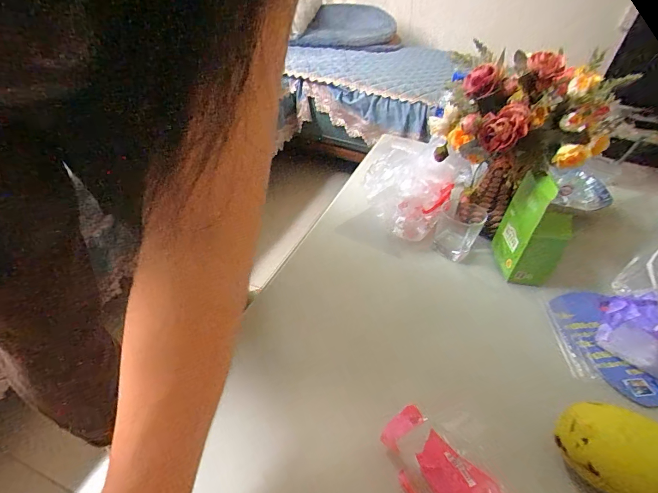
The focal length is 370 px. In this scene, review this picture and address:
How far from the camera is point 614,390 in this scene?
1.454 ft

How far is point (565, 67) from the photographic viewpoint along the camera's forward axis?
1.578 feet

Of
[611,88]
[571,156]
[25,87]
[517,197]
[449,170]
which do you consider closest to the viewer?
[25,87]

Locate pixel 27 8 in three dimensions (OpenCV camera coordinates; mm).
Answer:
(-284, -224, 345)

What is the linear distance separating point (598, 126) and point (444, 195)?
0.768 ft

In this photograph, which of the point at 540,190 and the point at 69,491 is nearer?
the point at 540,190

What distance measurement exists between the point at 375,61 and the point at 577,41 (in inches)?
38.39

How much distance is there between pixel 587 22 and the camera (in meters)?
0.50

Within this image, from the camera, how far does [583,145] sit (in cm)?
49.4

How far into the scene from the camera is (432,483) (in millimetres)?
339

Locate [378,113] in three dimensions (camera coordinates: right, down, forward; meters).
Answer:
(0.184, -0.494, 1.357)

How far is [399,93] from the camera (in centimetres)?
132.4

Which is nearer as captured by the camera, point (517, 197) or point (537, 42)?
point (537, 42)

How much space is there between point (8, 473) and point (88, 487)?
0.435 ft

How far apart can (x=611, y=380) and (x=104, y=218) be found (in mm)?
648

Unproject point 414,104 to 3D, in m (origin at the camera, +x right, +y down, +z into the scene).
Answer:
(0.307, -0.509, 1.311)

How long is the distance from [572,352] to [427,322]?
0.749ft

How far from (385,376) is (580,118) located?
1.654 ft

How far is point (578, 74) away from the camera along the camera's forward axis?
0.47 meters

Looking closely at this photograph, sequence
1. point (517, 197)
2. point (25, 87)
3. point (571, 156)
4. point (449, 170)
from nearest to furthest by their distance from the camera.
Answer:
point (25, 87)
point (571, 156)
point (517, 197)
point (449, 170)

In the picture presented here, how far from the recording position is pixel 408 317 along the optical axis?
0.68 metres

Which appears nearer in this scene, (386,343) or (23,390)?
(23,390)

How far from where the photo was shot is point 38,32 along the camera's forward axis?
1.165ft
